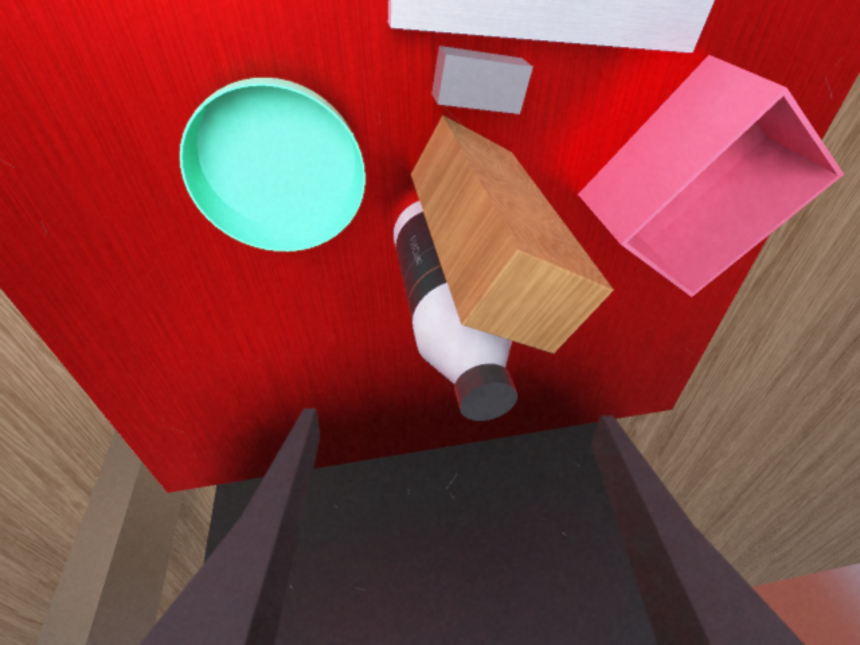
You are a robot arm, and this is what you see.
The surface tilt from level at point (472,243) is 90 degrees.
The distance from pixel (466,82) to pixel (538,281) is 141 mm.
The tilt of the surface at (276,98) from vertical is 90 degrees.
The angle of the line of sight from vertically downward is 44 degrees.
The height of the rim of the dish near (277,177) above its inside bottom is 23 mm.
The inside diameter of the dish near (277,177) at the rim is 101 mm.
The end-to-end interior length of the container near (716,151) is 108 mm.
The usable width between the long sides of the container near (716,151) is 86 mm.
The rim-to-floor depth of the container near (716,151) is 66 mm.
